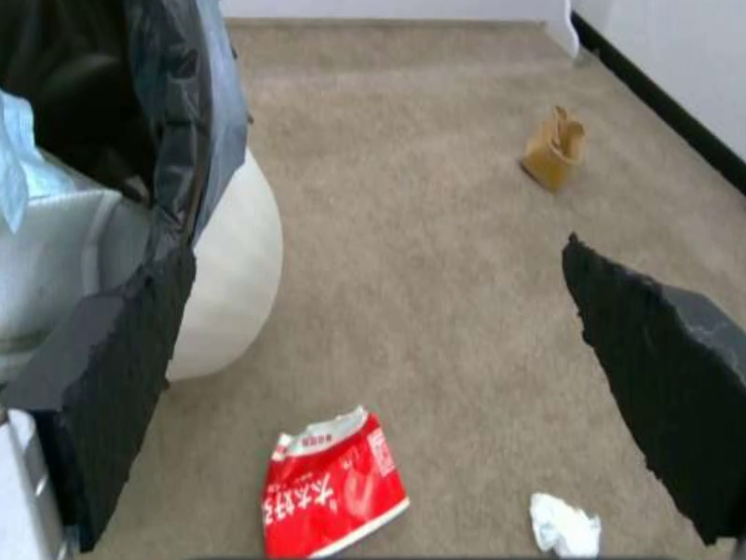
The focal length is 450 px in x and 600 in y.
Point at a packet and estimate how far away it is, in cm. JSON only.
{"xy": [331, 485], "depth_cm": 48.1}
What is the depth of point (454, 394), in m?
0.616
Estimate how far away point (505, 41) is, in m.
1.332
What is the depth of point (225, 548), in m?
0.447
